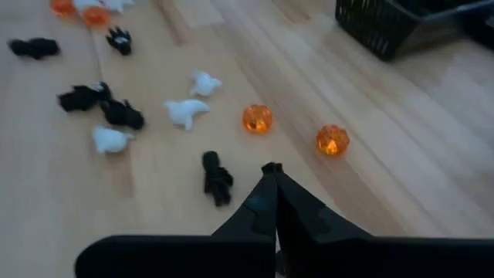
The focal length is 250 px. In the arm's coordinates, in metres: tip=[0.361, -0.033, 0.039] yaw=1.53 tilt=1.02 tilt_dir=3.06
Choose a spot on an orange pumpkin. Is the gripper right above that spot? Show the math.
Orange pumpkin: pixel (258, 115)
Going straight down, the gripper lands at: (262, 223)
Error right in the image: about -0.002 m
Error up in the image: about 0.076 m
Image right, in the arm's axes = (cos(yaw), sin(yaw)) = (cos(1.53), sin(1.53)) = (0.041, 0.999)
Image up, in the arm's axes = (-sin(yaw), cos(yaw)) = (-0.999, 0.041)
Move = error right * image right + error up * image up = -0.002 * (0.041, 0.999) + 0.076 * (-0.999, 0.041) = (-0.076, 0.001) m
New position = tip + move = (0.361, -0.033) + (-0.076, 0.001) = (0.285, -0.032) m
Length of the move = sqrt((-0.076)^2 + 0.001^2) = 0.076 m
Lined up (within 0.02 m)? 0.076 >= 0.02, so no
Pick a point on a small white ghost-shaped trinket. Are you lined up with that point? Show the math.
Small white ghost-shaped trinket: pixel (182, 109)
Going straight down, the gripper lands at: (262, 223)
Error right in the image: about -0.057 m
Error up in the image: about 0.079 m
Image right, in the arm's axes = (cos(yaw), sin(yaw)) = (cos(1.53), sin(1.53)) = (0.041, 0.999)
Image up, in the arm's axes = (-sin(yaw), cos(yaw)) = (-0.999, 0.041)
Move = error right * image right + error up * image up = -0.057 * (0.041, 0.999) + 0.079 * (-0.999, 0.041) = (-0.081, -0.054) m
New position = tip + move = (0.361, -0.033) + (-0.081, -0.054) = (0.280, -0.087) m
Length of the move = sqrt((-0.081)^2 + (-0.054)^2) = 0.097 m
Lined up (within 0.02 m)? 0.097 >= 0.02, so no
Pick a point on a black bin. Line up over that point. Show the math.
Black bin: pixel (397, 26)
Going straight down, the gripper lands at: (262, 223)
Error right in the image: about 0.120 m
Error up in the image: about 0.160 m
Image right, in the arm's axes = (cos(yaw), sin(yaw)) = (cos(1.53), sin(1.53)) = (0.041, 0.999)
Image up, in the arm's axes = (-sin(yaw), cos(yaw)) = (-0.999, 0.041)
Move = error right * image right + error up * image up = 0.120 * (0.041, 0.999) + 0.160 * (-0.999, 0.041) = (-0.155, 0.126) m
New position = tip + move = (0.361, -0.033) + (-0.155, 0.126) = (0.206, 0.093) m
Length of the move = sqrt((-0.155)^2 + 0.126^2) = 0.200 m
Lined up to begin with (within 0.02 m)? 0.200 >= 0.02, so no
